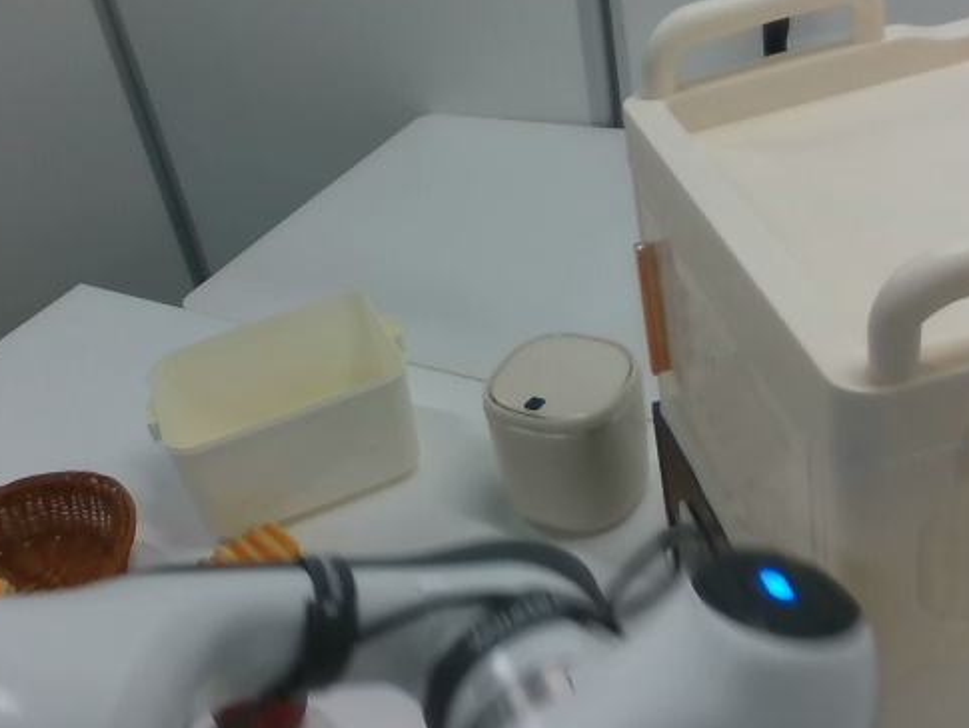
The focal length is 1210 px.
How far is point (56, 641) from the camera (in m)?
0.423
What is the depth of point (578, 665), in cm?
50.3
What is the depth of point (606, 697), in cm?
48.1
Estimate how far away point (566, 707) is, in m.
0.484
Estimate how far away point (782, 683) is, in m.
0.467
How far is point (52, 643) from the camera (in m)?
0.421
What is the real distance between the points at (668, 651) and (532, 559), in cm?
10.2
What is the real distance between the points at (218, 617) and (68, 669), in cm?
9.1
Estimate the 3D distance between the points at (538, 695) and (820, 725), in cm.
11.0
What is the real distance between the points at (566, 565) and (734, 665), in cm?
12.2
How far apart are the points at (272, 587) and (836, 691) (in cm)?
23.3
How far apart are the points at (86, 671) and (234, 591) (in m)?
0.103
